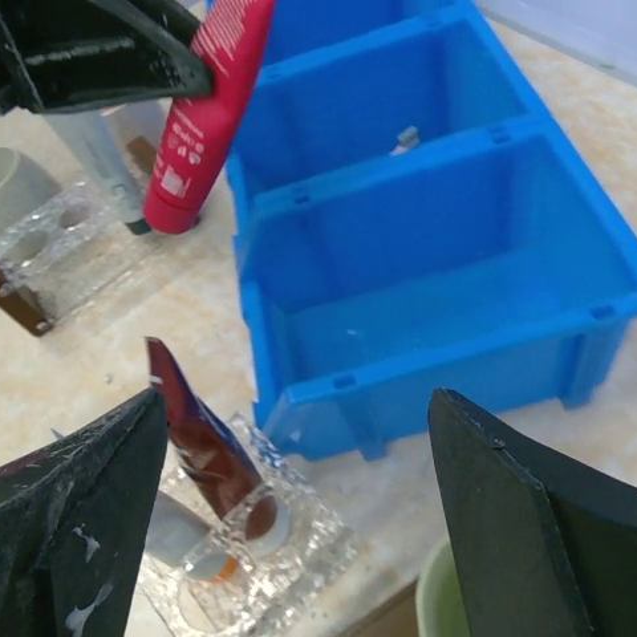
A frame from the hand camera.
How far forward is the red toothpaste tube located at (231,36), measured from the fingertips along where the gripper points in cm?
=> 15.7
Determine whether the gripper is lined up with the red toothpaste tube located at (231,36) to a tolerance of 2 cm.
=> no
